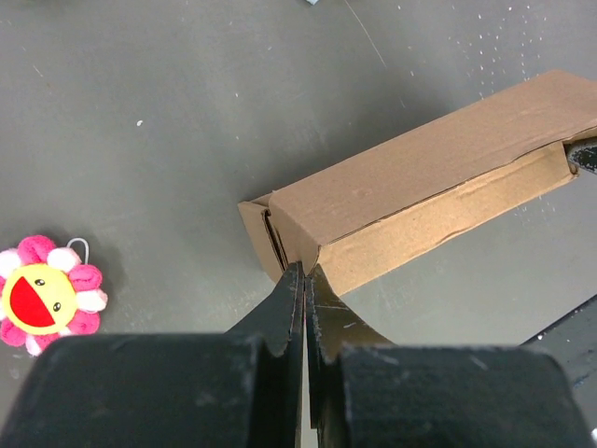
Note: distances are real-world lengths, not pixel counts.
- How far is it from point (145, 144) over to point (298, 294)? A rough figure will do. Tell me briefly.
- I'd say 17 cm.
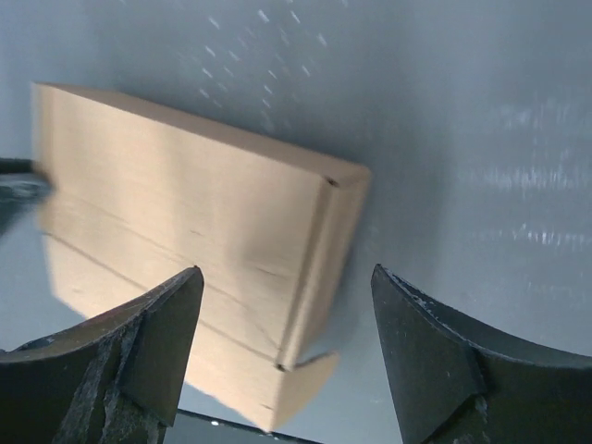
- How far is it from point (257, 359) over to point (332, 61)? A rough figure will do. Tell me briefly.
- I'd say 15 cm.
